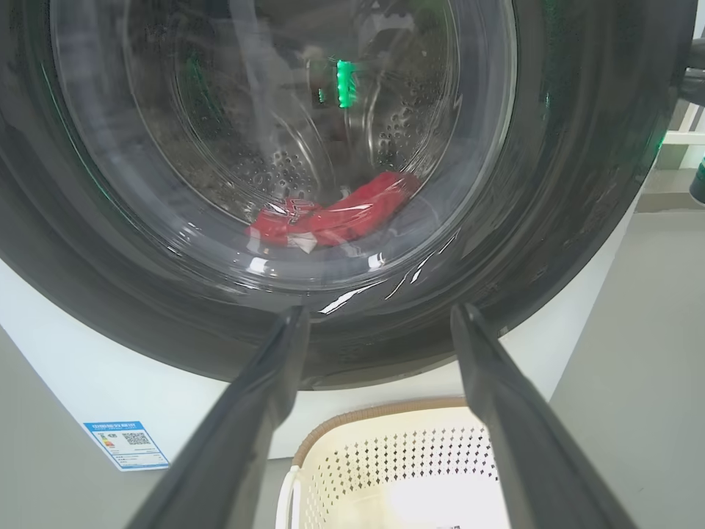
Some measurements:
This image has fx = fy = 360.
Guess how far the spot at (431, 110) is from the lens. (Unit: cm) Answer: 30.9 cm
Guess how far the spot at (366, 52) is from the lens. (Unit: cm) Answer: 29.9 cm
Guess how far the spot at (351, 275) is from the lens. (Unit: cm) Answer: 35.3 cm
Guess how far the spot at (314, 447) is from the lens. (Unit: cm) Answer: 39.5 cm
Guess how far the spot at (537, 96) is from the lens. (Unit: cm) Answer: 23.2 cm
